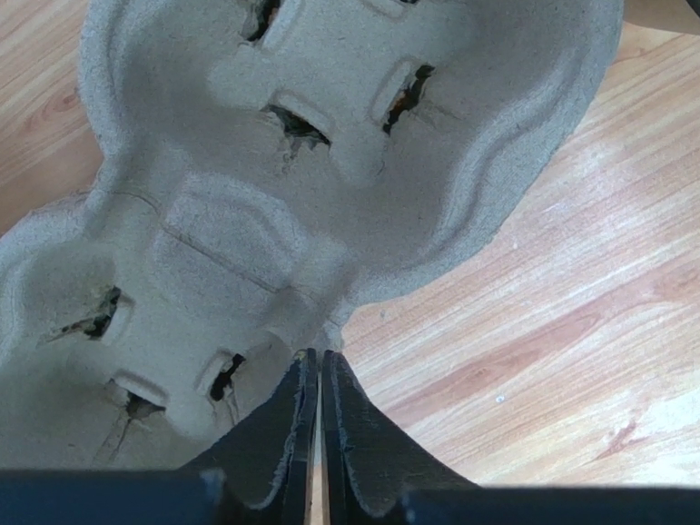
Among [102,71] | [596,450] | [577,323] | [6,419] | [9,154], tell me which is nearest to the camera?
[102,71]

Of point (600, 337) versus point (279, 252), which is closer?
point (279, 252)

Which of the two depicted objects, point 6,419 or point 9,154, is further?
point 9,154

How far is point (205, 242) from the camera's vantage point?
0.470ft

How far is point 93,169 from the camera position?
216 mm

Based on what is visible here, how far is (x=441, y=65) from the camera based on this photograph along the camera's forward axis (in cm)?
15.6

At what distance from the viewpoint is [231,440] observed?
87 millimetres

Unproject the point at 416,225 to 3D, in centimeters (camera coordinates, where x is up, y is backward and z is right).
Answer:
(0.9, -14.3, 1.6)

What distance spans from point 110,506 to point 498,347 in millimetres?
228

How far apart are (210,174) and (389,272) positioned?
0.049 m

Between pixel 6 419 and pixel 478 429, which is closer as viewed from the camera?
pixel 6 419

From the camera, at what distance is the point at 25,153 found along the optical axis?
213 mm

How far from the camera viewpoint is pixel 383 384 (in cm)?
24.9

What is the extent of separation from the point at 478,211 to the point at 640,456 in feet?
0.628

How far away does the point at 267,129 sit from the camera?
165 mm

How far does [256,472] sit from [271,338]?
8.0 centimetres

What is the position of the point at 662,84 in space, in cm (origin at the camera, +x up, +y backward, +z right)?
(6.3, -21.5, 11.0)

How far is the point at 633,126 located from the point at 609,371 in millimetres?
100

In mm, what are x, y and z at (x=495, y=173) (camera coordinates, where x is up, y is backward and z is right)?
(20, -135, 32)

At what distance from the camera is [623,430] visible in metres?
0.261

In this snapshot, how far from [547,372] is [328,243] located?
0.483ft

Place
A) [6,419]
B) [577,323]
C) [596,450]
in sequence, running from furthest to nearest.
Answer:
[596,450]
[577,323]
[6,419]

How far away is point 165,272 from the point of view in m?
0.145
